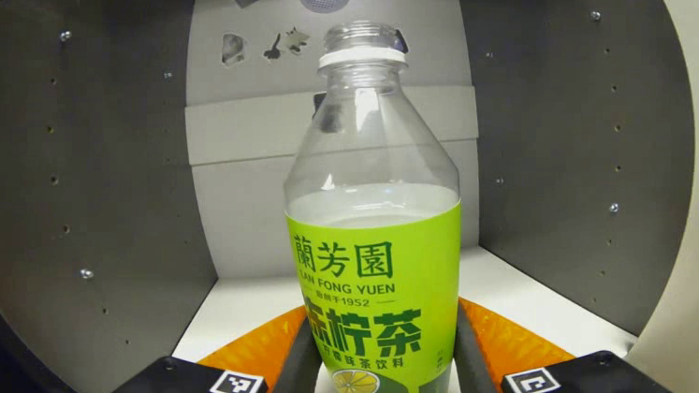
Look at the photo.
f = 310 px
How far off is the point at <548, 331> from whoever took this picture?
Looks like 17.4 cm.
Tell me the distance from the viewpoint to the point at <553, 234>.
Around 22.8 cm.
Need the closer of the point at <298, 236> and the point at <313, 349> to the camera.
The point at <298, 236> is closer to the camera.
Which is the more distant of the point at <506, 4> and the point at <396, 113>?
The more distant is the point at <506, 4>.
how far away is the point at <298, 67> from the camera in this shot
It's 31.8 cm away.
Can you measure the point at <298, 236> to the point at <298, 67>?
It comes to 29.6 cm.
